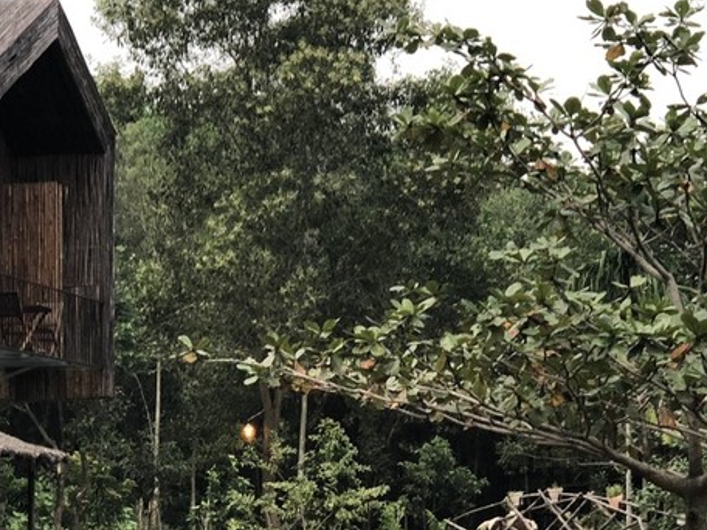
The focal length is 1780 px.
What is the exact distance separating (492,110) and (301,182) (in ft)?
84.5

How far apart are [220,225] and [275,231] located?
1.48 metres

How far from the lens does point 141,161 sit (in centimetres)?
5538

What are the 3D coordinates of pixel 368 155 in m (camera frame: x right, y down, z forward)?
(0.36, -2.61, 42.78)

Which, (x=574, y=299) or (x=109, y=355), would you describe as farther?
(x=109, y=355)

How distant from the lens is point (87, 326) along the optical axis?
2784cm

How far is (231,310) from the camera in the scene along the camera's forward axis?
41.7 meters

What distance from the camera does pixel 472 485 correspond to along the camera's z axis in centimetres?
4416

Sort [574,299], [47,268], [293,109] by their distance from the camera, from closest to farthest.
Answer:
[574,299]
[47,268]
[293,109]

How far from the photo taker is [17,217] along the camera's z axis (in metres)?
27.5

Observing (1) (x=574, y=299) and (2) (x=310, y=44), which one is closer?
(1) (x=574, y=299)

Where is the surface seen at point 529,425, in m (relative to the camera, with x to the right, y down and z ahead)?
(1.58, 1.44, 15.83)

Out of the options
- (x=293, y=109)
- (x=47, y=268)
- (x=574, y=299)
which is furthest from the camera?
(x=293, y=109)

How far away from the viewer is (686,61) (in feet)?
49.9

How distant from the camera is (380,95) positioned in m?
42.3

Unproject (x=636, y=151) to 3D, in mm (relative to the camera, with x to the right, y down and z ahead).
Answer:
(2491, -1002, 15645)

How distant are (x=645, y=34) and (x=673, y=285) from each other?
2292 mm

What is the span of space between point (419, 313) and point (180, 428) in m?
34.3

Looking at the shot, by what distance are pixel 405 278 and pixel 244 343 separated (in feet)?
14.2

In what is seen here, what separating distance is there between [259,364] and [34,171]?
14.0m

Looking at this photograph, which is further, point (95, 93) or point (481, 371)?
point (95, 93)

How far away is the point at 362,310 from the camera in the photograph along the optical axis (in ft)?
142

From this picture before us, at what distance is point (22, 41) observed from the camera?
25.5 meters
